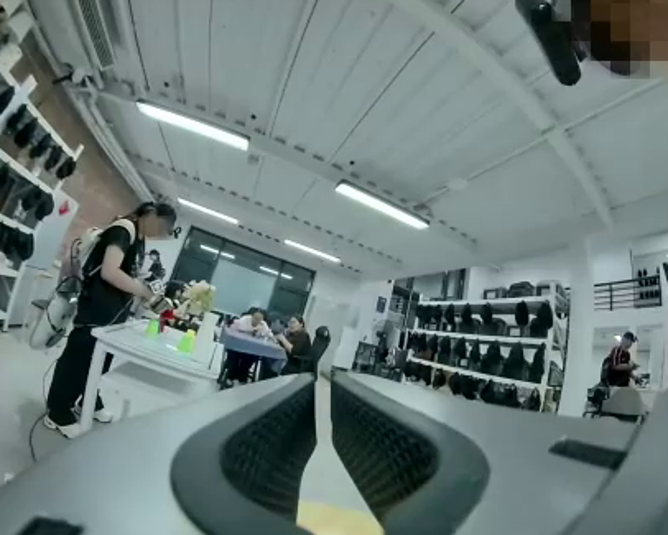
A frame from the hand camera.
What's the straight distance from the point at [496, 242] over to the point at [264, 89], in feet?
It comes to 12.1 ft.

what depth is the point at [264, 89] at
(Unit: feet)
Roughly 6.2 ft.

what's the real distance the point at [323, 239] to the point at [234, 252]
(Unit: feet)
Around 6.2 ft, point to point.

How far off is the point at [395, 124] from whoever took this picture, in feet?
6.5 ft or so.

How far away from the viewer does the point at [277, 244] sit, in feet?
Its depth is about 16.9 ft.

Need the farther of the point at [338, 193] and the point at [323, 239] from the camera.
The point at [323, 239] is further.

Which one's further back, the point at [234, 252] or the point at [496, 242]?
The point at [234, 252] is the more distant one.

